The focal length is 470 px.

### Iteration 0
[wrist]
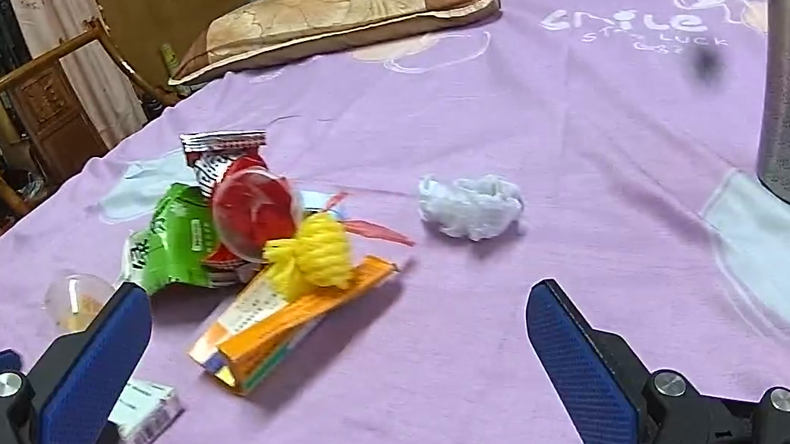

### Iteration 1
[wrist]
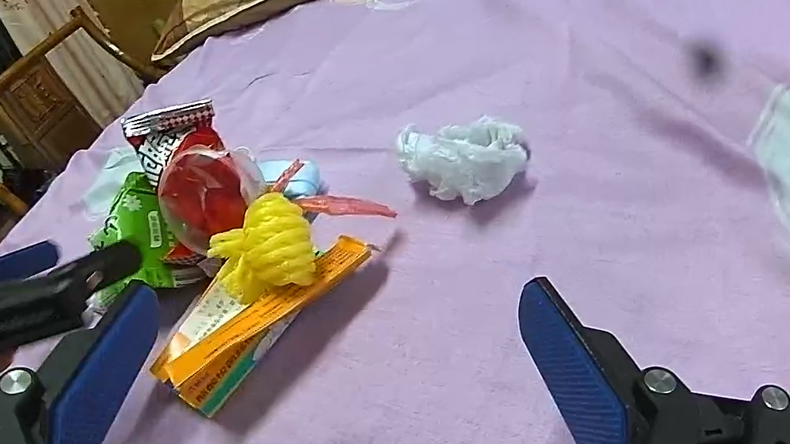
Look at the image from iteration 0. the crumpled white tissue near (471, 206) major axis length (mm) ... 64
